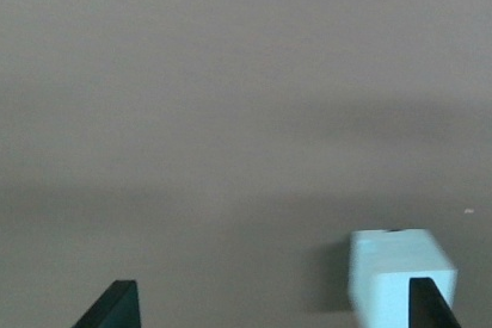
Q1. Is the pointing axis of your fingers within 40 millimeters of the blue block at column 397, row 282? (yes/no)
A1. no

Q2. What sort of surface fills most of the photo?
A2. A plain grey surface

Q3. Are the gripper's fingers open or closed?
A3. Open

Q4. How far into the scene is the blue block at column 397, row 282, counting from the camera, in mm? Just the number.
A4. 310

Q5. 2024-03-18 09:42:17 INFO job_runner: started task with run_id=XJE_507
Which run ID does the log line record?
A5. The log line records the run ID XJE_507.

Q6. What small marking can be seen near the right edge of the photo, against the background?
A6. A small white speck

